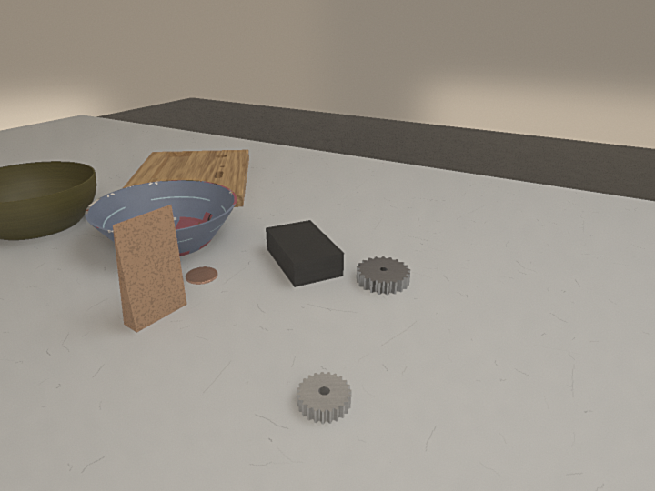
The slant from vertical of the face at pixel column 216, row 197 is 35°.
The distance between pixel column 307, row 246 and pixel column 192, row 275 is 4 inches.
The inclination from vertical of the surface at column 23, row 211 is 9°.
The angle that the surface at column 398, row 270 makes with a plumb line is 90°.
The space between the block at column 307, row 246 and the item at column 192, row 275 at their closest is 2 inches.
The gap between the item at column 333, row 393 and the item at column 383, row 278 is 4 inches.
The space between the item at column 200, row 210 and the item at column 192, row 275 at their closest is 1 inch.
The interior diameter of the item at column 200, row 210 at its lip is 5 inches.
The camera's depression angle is 27°.
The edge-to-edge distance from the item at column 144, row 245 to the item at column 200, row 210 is 2 inches.
